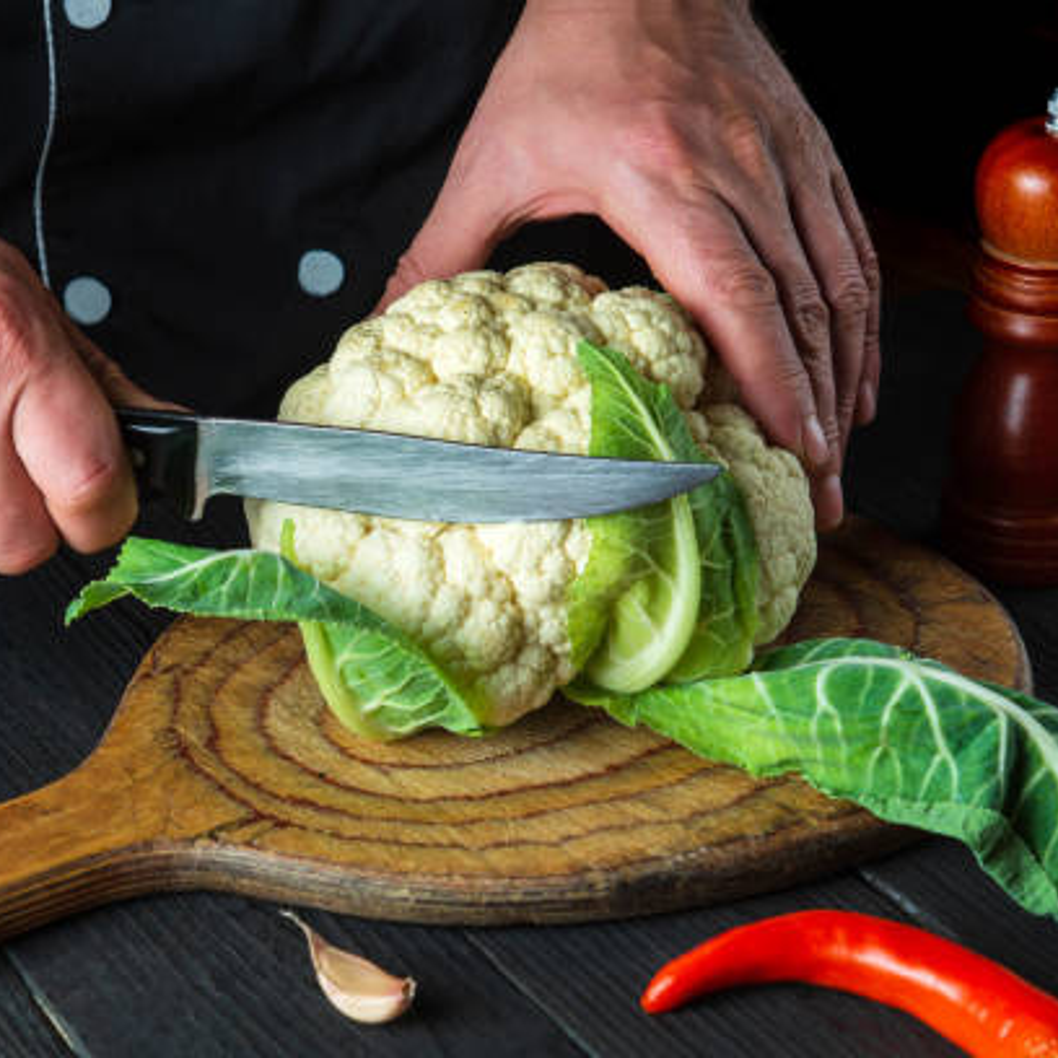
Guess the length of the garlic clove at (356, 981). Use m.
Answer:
0.036 metres
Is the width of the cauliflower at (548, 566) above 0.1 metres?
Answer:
yep
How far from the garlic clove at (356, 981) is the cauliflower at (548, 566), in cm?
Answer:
12.5 centimetres
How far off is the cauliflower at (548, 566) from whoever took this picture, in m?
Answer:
0.664 metres
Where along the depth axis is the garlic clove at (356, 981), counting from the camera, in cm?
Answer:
59.9 centimetres
